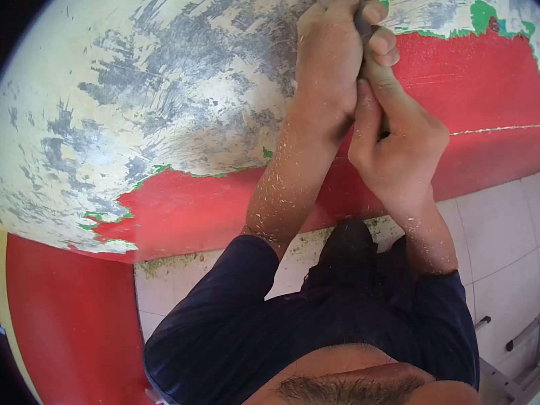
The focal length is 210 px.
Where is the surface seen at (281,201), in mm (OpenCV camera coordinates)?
(14, -2, 242)

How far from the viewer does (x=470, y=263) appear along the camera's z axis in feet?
1.969

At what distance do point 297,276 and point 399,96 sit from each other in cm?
97.5

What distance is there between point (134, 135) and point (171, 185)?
0.175m

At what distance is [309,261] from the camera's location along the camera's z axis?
3.177ft

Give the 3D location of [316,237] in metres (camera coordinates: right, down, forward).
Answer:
(0.225, 0.171, 0.988)

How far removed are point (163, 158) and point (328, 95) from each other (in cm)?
30.0

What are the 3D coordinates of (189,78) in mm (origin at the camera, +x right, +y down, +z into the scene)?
(-94, -139, 191)

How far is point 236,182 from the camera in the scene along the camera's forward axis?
44.9cm

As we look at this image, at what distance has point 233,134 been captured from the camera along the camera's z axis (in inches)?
11.86

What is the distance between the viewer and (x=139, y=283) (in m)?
1.502

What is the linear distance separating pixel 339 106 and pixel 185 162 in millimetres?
300

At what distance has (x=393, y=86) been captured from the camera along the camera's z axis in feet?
0.341

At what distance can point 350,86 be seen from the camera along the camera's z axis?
0.399 feet

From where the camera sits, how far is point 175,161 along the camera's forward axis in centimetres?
34.4

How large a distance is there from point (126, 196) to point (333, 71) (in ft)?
1.707

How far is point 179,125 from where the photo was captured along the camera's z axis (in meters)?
0.260
